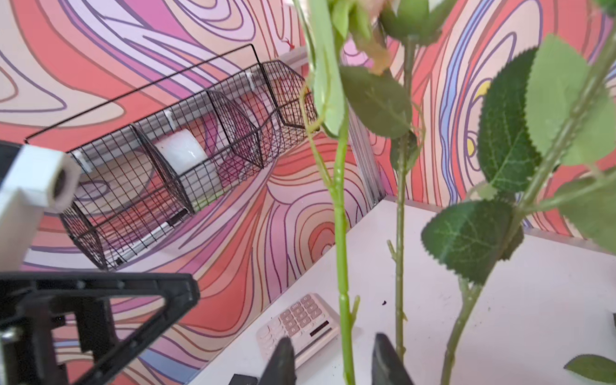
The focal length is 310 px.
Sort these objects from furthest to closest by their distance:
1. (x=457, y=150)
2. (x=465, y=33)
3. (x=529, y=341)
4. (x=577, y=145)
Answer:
(x=457, y=150) > (x=465, y=33) > (x=529, y=341) > (x=577, y=145)

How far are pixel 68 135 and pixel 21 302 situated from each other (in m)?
0.423

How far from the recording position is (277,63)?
0.604 metres

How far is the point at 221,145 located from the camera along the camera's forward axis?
0.575m

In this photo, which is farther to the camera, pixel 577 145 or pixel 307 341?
pixel 307 341

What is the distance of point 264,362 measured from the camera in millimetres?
526

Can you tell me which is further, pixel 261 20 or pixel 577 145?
pixel 261 20

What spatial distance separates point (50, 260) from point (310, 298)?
1.314ft

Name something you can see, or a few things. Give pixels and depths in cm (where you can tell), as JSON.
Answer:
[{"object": "small black block", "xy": [242, 384], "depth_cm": 50.2}, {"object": "green stem", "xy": [342, 281]}]

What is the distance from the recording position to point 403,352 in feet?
1.328

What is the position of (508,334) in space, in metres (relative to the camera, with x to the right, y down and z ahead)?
(0.263, 0.173, 0.401)

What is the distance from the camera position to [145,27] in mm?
498

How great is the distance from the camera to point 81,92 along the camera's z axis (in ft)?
1.537

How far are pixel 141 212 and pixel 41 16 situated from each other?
0.943 feet

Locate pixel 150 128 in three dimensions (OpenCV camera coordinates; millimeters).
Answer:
(-241, -94, 494)

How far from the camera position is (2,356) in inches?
5.04

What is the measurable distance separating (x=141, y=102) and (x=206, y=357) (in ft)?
1.515

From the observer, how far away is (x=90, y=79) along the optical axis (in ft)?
1.551
